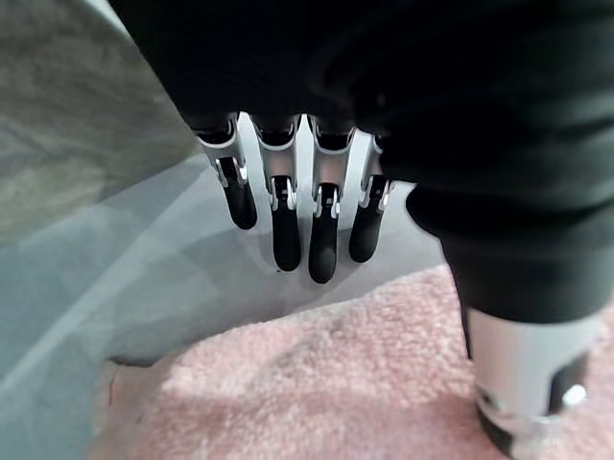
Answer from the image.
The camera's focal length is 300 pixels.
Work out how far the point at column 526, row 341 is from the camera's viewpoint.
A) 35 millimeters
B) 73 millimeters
B

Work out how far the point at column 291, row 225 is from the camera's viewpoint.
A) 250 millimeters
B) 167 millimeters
B

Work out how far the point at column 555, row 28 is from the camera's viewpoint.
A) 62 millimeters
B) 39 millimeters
B

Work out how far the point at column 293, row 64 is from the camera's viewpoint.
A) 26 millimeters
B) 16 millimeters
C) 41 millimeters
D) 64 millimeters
D

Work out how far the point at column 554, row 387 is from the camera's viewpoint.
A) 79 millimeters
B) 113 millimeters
A

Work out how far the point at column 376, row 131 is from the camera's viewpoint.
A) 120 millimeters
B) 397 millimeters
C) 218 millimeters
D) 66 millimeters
D

